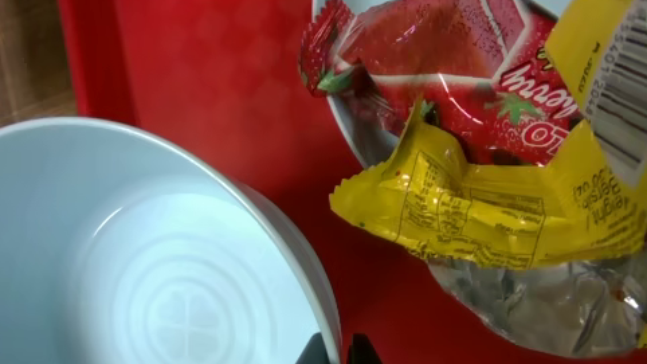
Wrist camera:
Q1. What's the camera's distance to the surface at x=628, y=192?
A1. Roughly 9.5 centimeters.

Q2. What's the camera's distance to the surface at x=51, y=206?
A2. Roughly 12.1 centimeters.

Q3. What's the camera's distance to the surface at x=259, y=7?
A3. Roughly 17.7 centimeters.

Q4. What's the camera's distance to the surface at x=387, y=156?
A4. Roughly 14.2 centimeters.

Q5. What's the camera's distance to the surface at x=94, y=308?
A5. Roughly 13.5 centimeters.

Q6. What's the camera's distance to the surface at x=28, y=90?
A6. Roughly 19.4 centimeters.

